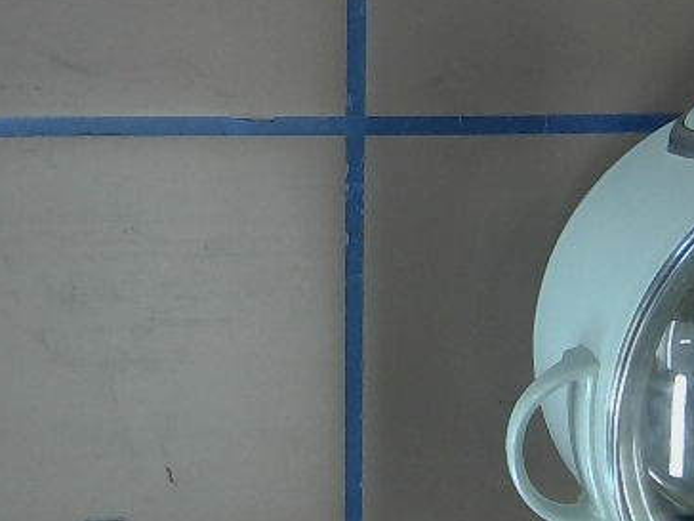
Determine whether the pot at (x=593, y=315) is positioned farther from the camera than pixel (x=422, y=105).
no
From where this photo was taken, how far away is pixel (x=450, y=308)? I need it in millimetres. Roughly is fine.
~479 millimetres
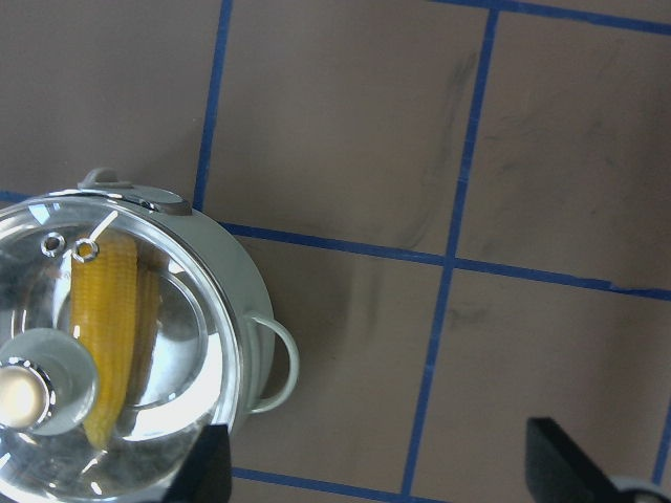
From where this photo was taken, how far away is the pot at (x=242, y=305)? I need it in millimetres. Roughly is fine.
~355 millimetres
